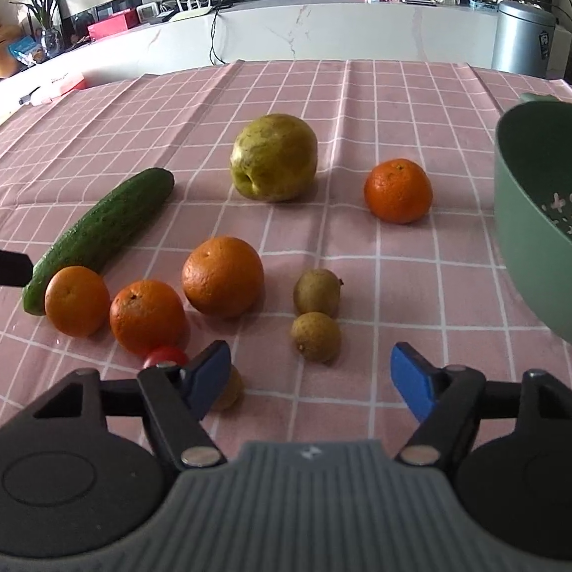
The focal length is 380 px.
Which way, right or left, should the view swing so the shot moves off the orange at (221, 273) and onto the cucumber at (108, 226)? left
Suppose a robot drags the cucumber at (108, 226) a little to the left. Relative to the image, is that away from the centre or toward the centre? away from the centre
